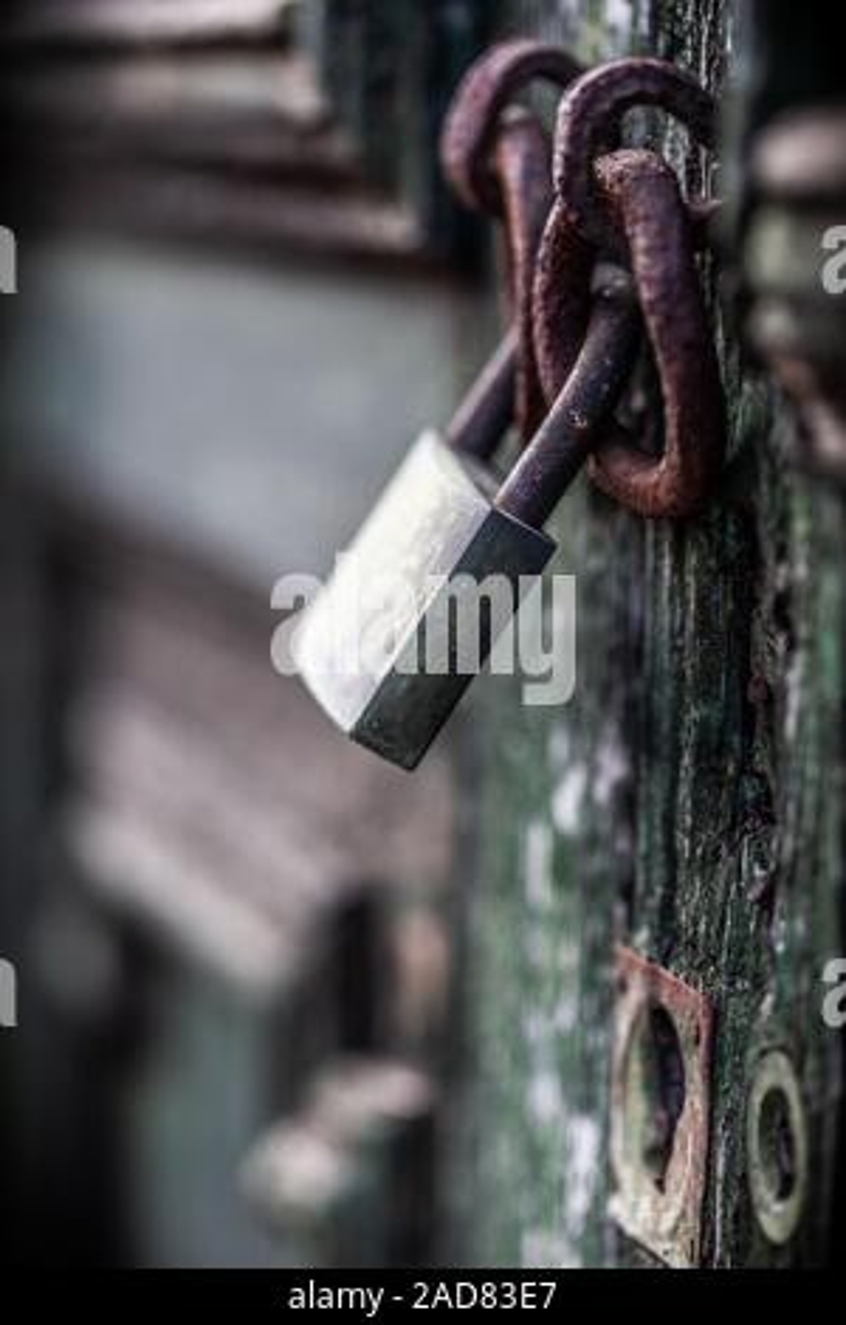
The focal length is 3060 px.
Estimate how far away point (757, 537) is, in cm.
38.9
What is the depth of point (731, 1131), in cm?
40.0
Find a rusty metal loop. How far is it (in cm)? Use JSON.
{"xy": [509, 181], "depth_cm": 43.7}
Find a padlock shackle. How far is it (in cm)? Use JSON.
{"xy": [576, 407], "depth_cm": 39.7}
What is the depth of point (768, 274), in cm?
32.5
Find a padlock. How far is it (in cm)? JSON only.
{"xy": [452, 551], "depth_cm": 40.4}
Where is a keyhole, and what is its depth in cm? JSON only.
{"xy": [661, 1092], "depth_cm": 43.5}
